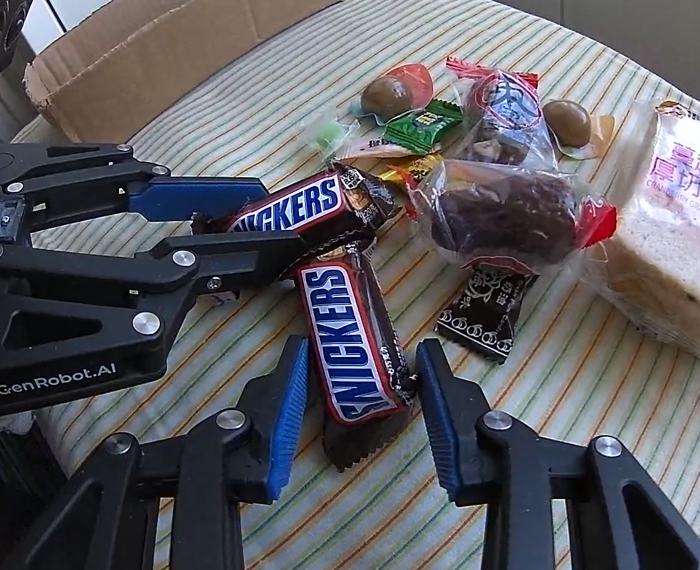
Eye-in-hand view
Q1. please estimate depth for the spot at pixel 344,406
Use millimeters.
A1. 108 mm

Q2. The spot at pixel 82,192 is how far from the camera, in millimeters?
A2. 115 mm

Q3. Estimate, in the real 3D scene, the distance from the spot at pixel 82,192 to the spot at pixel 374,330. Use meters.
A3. 0.118 m

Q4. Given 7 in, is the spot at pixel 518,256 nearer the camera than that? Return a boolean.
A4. true

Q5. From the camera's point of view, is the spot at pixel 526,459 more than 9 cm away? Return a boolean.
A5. false

